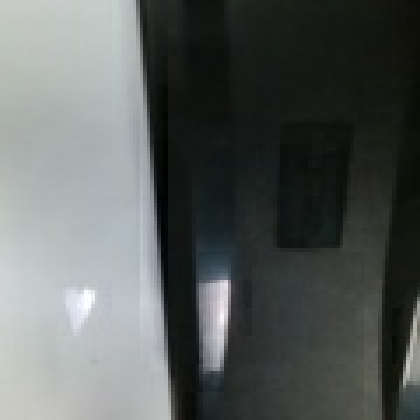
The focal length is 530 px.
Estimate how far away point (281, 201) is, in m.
0.080
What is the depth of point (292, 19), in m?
0.068
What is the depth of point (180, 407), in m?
0.101
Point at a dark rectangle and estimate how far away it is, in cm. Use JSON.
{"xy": [313, 155], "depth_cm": 7.6}
